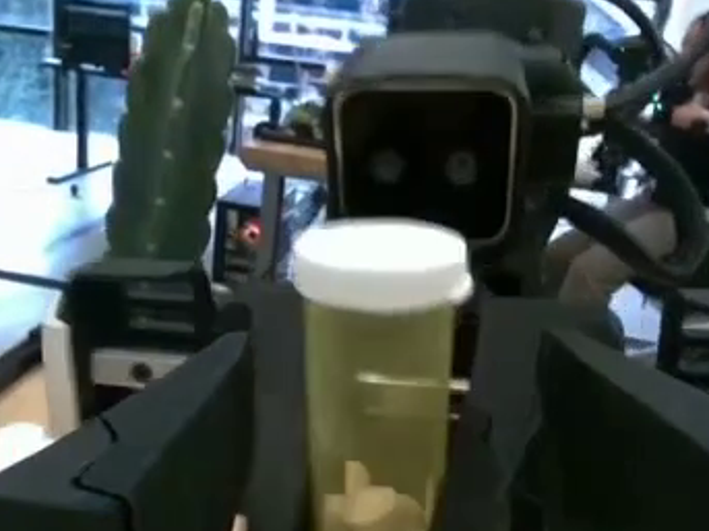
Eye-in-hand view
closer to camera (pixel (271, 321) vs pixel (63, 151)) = pixel (271, 321)
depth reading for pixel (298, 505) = 10.7 centimeters
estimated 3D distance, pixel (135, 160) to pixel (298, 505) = 37.0 centimeters
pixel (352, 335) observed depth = 9.4 centimeters
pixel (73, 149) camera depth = 468.1 centimeters
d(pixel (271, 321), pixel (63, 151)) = 504.3 centimeters
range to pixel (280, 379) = 13.4 centimeters
